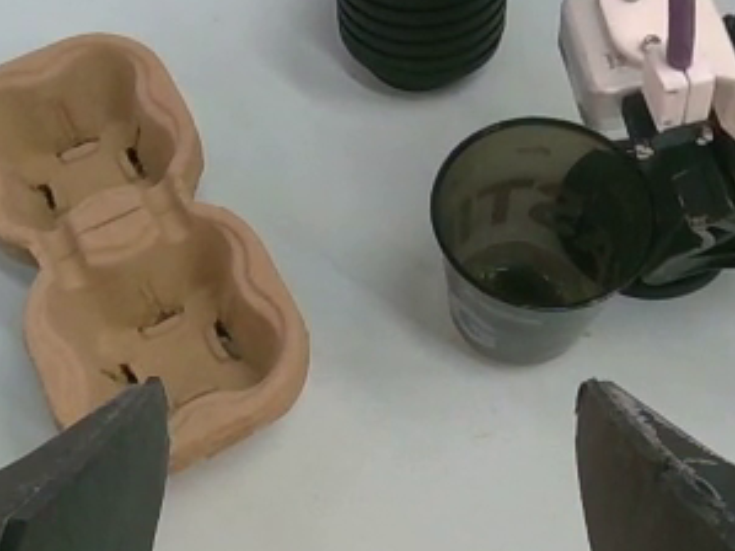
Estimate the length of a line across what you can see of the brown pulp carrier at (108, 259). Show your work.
Real size ≈ 8.9 cm
Edges: (25, 301), (218, 204)
Apparent size = √((218 - 25)² + (301 - 204)²) = 216 px
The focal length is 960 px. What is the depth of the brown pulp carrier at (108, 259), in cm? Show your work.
Distance = focal length × real size / apparent size = 960 × 8.9 / 216 = 39.6 cm
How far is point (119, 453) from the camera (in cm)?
12.3
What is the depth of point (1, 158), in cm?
44.4
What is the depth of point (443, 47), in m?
0.479
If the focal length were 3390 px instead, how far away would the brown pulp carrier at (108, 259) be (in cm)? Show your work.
Distance = focal length × real size / apparent size = 3390 × 8.9 / 216 = 139.7 cm
